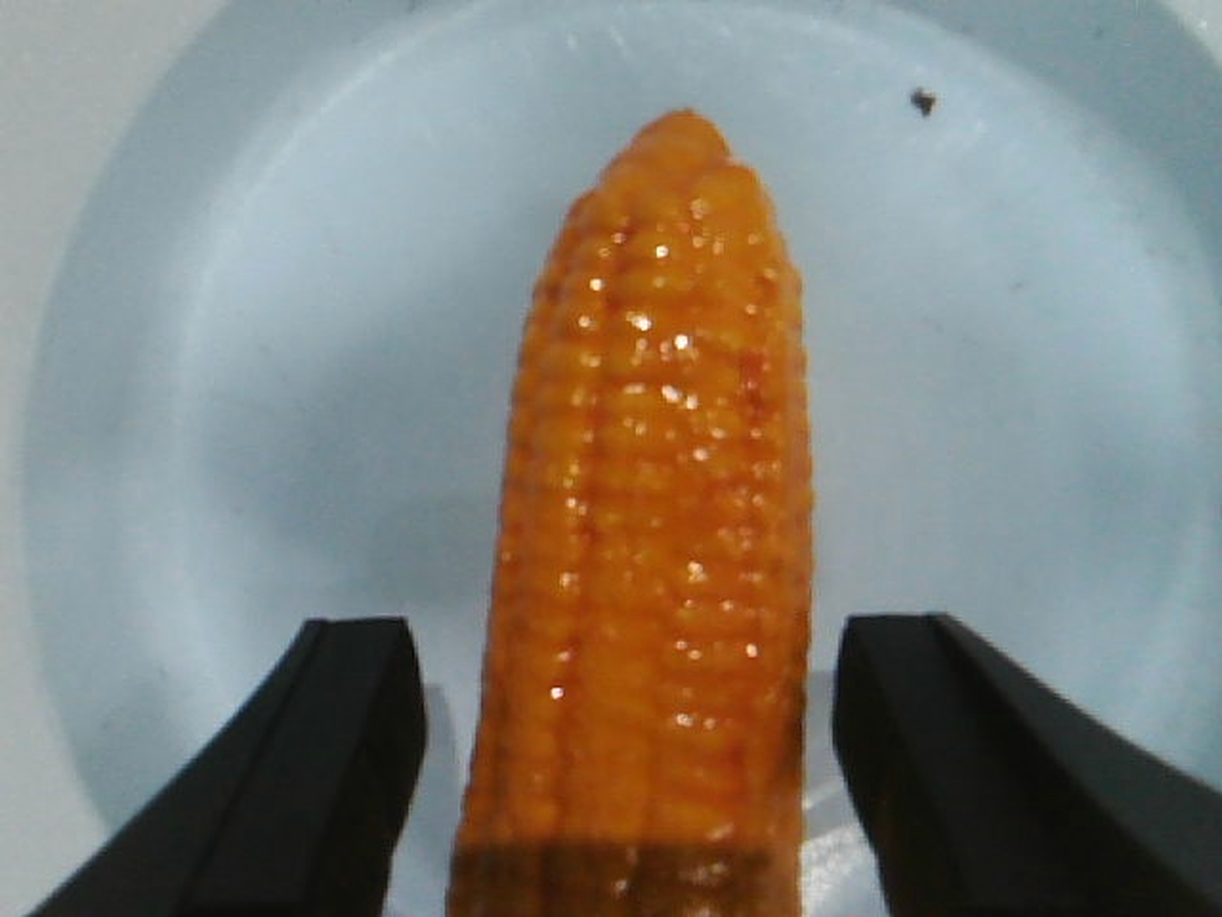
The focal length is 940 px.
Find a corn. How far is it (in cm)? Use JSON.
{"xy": [634, 791], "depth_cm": 9.8}
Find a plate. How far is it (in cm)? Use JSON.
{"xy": [270, 402], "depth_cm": 14.4}
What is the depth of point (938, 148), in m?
0.136
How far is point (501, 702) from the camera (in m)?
0.104
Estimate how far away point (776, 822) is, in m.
0.103
